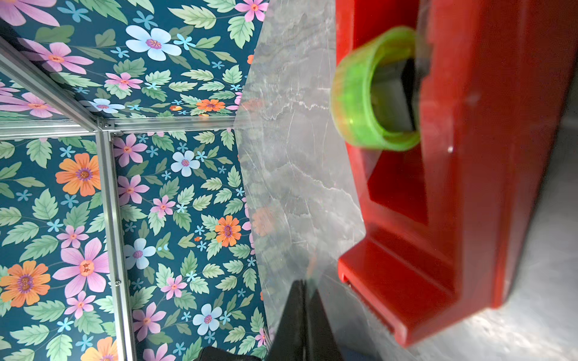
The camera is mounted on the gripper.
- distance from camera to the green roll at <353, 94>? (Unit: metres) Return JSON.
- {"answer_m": 0.070}
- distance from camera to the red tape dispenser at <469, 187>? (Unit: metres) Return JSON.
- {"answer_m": 0.062}
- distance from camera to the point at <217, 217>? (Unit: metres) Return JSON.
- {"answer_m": 0.744}
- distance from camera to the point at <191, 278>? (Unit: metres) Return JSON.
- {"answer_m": 0.683}
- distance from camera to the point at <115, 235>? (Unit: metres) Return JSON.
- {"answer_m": 0.594}
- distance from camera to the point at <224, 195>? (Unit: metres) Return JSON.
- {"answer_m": 0.764}
